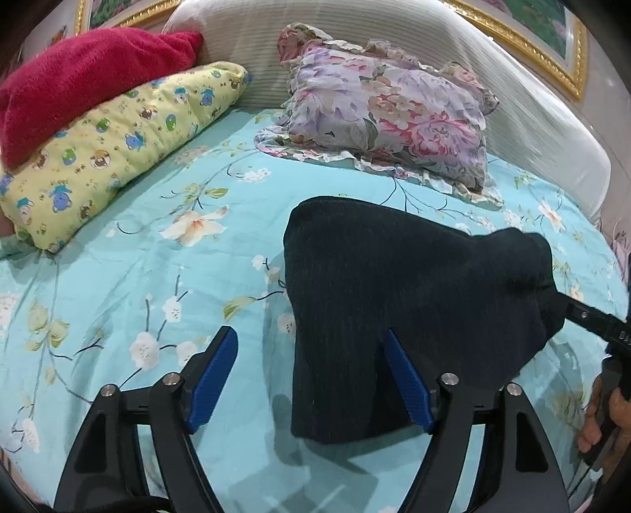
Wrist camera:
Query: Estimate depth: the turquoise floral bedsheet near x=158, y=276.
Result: 0.185 meters.
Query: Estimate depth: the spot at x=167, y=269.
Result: 0.191 meters.
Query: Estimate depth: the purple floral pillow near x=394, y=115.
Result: 0.315 meters.
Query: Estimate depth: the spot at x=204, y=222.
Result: 0.236 meters.
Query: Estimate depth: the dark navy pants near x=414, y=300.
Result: 0.137 meters.
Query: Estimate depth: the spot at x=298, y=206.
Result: 0.172 meters.
